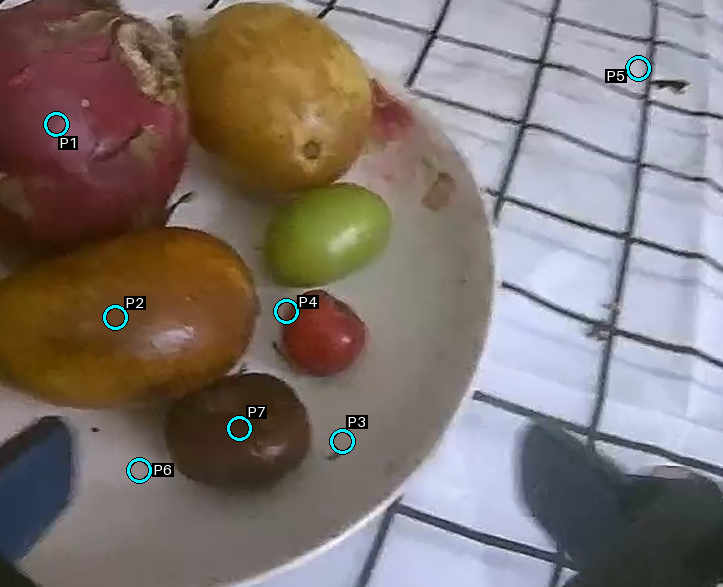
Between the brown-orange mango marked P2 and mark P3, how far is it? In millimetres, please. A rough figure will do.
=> 64
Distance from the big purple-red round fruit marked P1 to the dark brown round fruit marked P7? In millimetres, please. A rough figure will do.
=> 85
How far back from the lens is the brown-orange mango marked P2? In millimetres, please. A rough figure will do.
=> 177
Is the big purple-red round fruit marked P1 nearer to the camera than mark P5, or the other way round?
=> big purple-red round fruit marked P1
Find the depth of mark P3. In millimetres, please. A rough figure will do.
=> 199
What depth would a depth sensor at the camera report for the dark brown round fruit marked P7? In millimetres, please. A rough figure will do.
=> 181
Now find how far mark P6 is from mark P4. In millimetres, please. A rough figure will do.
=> 57
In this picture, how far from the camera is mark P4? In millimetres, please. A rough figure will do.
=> 211
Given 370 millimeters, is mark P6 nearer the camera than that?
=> yes
